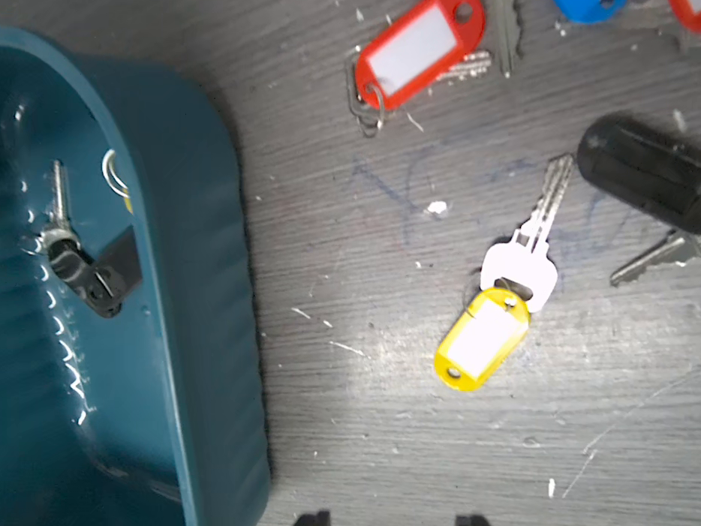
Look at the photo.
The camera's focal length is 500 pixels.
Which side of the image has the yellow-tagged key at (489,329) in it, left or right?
right
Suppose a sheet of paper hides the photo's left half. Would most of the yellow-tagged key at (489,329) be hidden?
no
